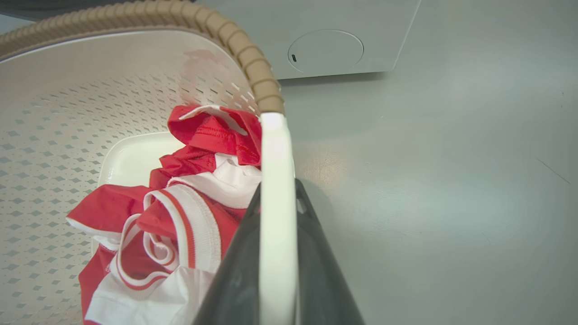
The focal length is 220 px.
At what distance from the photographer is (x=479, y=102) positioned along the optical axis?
0.691 ft

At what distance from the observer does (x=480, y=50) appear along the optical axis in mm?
213

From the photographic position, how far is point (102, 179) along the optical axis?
0.261 meters

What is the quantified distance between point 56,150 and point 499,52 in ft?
1.537

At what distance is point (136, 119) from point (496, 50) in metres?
0.381

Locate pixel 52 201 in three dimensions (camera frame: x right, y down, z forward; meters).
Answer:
(-0.250, 0.025, 0.224)

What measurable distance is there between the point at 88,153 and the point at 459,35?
42.6 centimetres

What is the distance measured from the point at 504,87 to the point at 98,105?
40.1 centimetres

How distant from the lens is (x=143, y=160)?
0.266m

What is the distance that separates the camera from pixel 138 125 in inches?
9.90

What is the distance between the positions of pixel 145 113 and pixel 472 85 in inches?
13.12

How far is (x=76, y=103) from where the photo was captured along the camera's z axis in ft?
0.681

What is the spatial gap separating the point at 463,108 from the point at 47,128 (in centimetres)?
41.7

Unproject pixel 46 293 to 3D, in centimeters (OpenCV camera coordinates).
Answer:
(-23.8, 11.3, 20.2)

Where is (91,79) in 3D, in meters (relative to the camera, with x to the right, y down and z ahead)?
(-0.164, -0.083, 0.178)

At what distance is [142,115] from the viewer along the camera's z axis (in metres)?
0.235

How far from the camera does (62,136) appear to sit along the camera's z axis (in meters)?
0.225

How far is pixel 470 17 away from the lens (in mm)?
218
